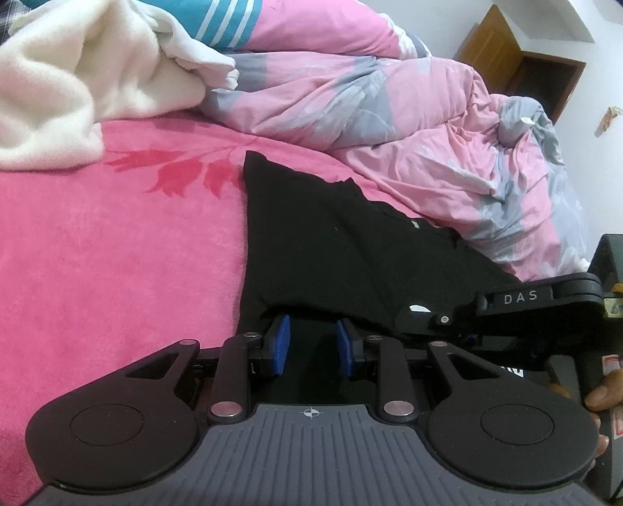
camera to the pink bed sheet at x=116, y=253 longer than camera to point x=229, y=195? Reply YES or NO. NO.
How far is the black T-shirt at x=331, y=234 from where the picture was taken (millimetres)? 244 millimetres.
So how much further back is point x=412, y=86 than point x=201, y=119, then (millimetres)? 133 millimetres.
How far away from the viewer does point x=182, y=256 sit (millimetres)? 150 millimetres.
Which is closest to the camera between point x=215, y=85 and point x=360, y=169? Point x=215, y=85.
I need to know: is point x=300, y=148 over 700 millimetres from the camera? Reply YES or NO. NO.
